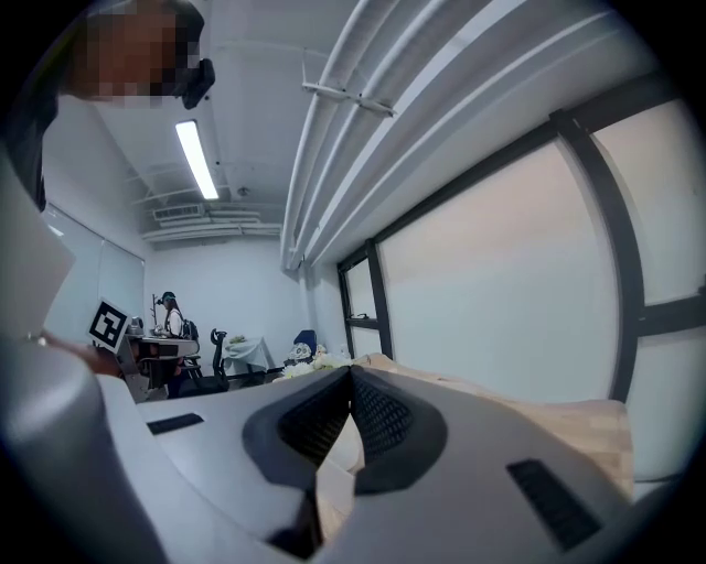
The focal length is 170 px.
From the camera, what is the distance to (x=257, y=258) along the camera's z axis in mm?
2773

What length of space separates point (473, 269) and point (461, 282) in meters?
0.109

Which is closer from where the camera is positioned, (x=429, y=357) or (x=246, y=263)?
(x=429, y=357)

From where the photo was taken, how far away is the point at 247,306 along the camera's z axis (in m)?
2.559

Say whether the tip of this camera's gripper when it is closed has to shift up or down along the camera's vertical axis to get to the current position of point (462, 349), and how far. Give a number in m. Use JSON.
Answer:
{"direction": "down", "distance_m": 0.353}

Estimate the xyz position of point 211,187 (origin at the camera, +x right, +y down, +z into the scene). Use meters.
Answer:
(-1.662, -1.151, 1.461)

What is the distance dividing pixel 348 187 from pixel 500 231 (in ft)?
3.273

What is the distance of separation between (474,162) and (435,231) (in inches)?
19.16

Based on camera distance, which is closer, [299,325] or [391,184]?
[391,184]

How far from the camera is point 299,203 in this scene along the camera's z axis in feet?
3.867

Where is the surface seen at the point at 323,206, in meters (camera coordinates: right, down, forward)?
(-0.225, -0.635, 1.270)

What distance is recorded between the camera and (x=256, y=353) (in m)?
2.123

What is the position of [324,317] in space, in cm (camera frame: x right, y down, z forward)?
(-38.6, 48.0, 236.5)

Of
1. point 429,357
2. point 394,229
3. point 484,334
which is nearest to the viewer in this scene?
point 484,334

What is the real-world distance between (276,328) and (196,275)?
170.5cm

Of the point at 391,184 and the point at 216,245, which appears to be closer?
the point at 391,184

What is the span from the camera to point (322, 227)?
1.623 m

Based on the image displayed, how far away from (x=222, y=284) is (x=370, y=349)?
2.614 metres

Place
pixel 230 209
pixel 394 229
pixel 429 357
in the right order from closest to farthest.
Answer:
1. pixel 429 357
2. pixel 394 229
3. pixel 230 209

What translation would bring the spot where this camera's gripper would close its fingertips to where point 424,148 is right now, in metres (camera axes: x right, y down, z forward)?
(0.358, -0.714, 0.529)

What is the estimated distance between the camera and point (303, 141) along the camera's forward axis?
66.9cm

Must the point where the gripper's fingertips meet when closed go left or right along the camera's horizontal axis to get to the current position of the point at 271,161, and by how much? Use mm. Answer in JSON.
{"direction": "left", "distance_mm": 1039}

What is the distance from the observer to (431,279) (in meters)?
1.087

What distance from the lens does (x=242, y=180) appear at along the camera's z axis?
194.1 cm

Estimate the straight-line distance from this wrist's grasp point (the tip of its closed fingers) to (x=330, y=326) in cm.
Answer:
221.6

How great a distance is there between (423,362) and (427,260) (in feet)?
2.612

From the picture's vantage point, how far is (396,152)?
31.23 inches
